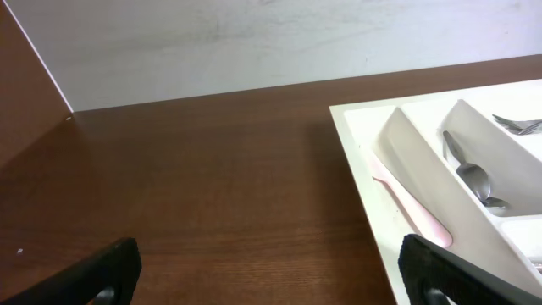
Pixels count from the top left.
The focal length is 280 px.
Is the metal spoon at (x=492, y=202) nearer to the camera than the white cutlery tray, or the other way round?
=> Looks like the metal spoon.
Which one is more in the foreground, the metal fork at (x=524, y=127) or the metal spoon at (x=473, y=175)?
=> Looks like the metal spoon.
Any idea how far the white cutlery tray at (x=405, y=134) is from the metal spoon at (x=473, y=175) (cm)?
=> Roughly 9.1 centimeters in a straight line.
